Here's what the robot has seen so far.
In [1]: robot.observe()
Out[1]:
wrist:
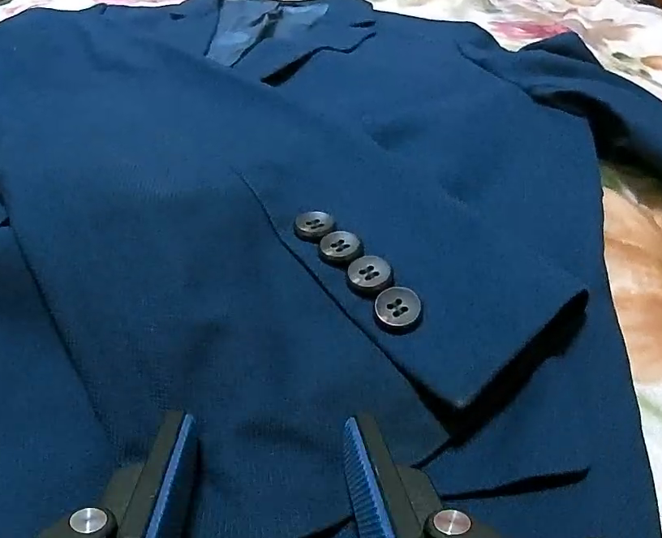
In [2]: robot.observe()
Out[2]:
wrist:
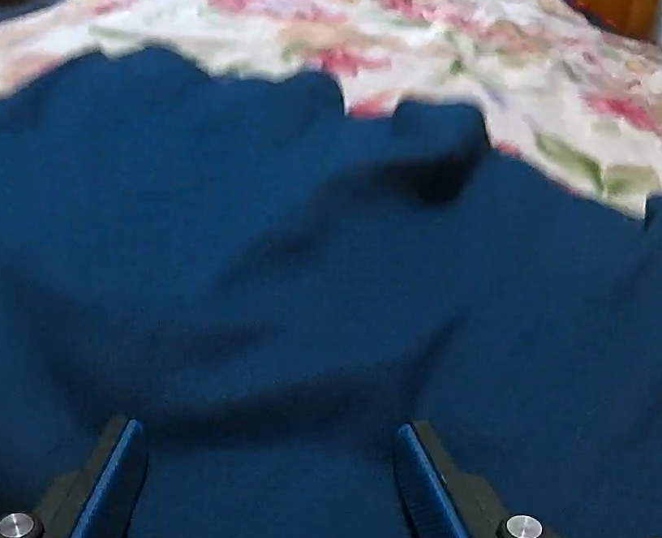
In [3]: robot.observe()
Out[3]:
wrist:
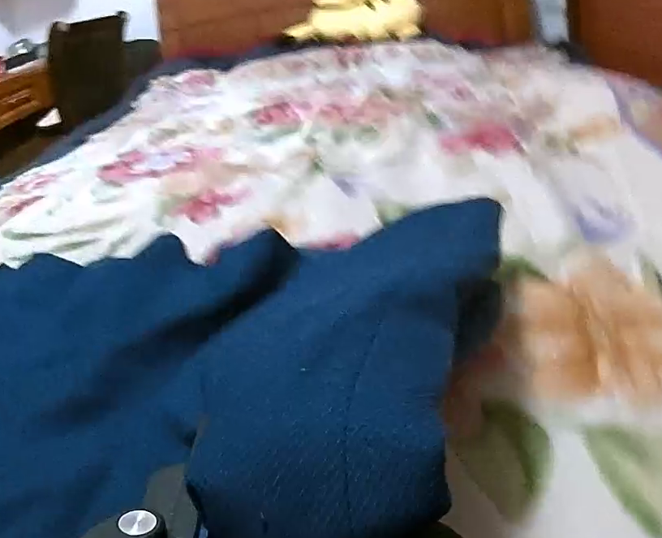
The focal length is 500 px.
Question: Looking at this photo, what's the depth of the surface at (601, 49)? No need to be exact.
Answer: 1142 millimetres

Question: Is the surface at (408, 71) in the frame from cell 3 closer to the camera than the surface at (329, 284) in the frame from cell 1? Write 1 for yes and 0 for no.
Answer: 0

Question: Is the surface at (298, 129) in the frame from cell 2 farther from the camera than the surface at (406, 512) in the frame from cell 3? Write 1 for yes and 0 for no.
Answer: 1

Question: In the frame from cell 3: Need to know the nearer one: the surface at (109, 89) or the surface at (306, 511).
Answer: The surface at (306, 511)

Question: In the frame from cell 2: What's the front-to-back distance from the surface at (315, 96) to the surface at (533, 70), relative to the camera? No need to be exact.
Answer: 259 millimetres

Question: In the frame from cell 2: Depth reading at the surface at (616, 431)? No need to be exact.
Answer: 125 millimetres

